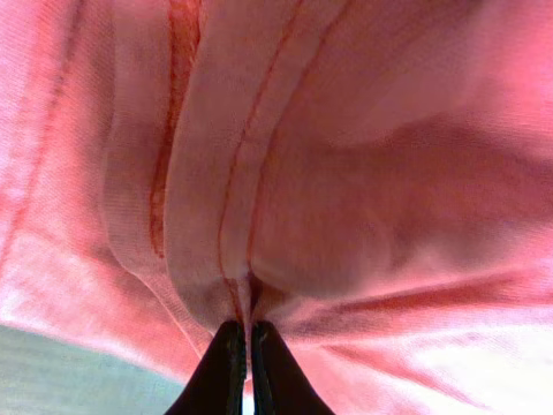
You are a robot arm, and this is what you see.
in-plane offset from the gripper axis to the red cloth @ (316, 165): right 17 mm / up 43 mm
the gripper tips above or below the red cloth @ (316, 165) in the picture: below
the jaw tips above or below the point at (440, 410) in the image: above
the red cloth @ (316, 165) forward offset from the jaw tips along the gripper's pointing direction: 12 mm
